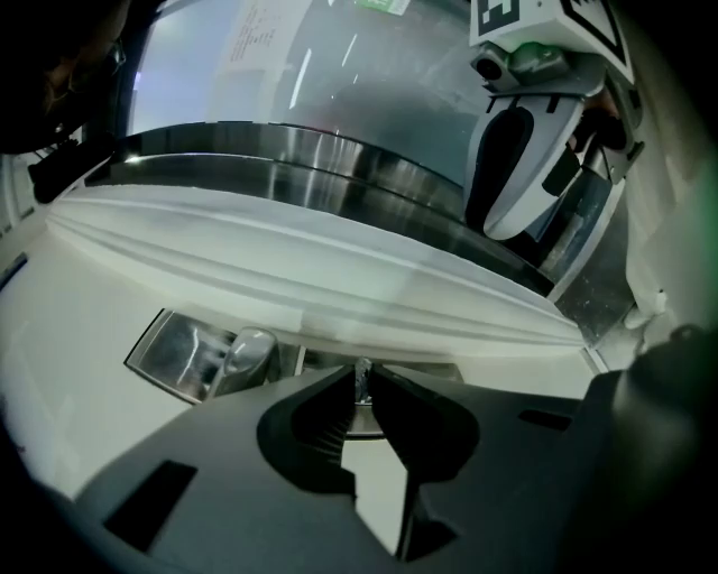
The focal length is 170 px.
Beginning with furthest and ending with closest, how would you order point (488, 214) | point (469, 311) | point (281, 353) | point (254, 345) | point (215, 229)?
point (469, 311) > point (215, 229) > point (281, 353) > point (488, 214) > point (254, 345)

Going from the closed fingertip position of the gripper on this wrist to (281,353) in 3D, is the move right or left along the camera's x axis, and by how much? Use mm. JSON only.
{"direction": "left", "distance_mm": 70}

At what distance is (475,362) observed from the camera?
18.6 centimetres

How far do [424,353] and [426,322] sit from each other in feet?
0.119

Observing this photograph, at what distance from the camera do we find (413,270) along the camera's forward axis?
0.214 meters

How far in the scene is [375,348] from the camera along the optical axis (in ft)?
0.532

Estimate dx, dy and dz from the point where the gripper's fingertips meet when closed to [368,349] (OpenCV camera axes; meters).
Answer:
(0.000, 0.009, 0.049)

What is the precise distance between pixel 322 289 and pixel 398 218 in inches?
14.75

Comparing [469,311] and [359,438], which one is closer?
[359,438]

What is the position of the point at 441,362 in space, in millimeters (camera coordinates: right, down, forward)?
(93, 88, 172)

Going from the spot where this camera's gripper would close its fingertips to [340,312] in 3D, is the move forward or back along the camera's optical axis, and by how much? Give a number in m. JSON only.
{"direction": "forward", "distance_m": 0.041}

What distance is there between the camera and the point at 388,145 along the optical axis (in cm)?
37.0

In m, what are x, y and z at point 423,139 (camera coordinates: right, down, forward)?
(0.175, -0.404, 0.364)

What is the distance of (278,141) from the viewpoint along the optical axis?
344 millimetres

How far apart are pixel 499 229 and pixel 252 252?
0.213m

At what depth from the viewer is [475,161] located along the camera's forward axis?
10.4cm

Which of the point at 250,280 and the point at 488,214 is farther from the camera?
the point at 250,280

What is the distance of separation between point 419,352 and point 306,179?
45.1 cm

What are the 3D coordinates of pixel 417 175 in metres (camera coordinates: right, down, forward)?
(0.162, -0.309, 0.410)

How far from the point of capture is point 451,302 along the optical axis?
0.204 m

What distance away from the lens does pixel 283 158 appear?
0.366 meters

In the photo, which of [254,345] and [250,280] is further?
[250,280]

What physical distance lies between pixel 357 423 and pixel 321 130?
0.564 metres

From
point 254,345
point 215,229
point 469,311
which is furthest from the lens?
point 469,311

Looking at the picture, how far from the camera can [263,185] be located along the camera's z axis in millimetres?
355

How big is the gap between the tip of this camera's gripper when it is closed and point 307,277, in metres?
0.099

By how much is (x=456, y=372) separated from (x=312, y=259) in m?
0.204
